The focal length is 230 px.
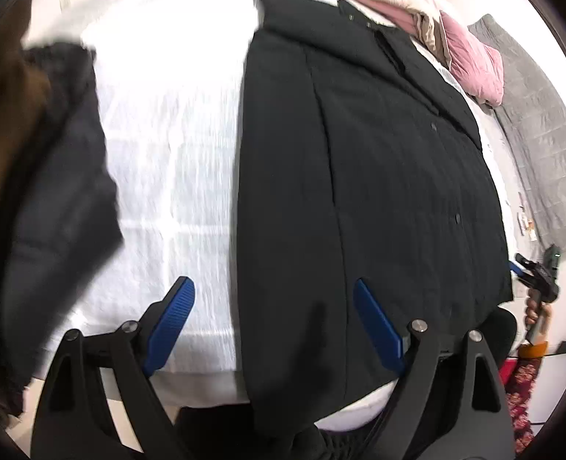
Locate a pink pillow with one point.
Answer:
(473,63)

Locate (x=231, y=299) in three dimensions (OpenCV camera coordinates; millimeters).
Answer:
(-32, 44, 135)

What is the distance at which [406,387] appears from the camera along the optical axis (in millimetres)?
45

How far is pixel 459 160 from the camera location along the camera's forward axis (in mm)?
298

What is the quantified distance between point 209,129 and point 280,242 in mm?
94

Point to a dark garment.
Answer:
[58, 195]

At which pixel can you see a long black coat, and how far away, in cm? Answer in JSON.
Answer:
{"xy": [374, 180], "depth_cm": 18.6}

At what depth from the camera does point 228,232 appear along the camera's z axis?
14.0 centimetres

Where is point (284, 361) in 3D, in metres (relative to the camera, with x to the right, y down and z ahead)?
(0.002, 0.086, 0.130)

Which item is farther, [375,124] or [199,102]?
[375,124]

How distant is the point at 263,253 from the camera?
0.140 meters

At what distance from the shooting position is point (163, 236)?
0.123 m

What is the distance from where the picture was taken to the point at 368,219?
0.578 feet

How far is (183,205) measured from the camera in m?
0.129

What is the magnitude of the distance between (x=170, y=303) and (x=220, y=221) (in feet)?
0.225

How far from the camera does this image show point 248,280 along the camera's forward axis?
0.134m

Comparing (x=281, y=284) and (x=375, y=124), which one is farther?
(x=375, y=124)

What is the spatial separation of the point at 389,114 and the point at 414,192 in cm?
10.7
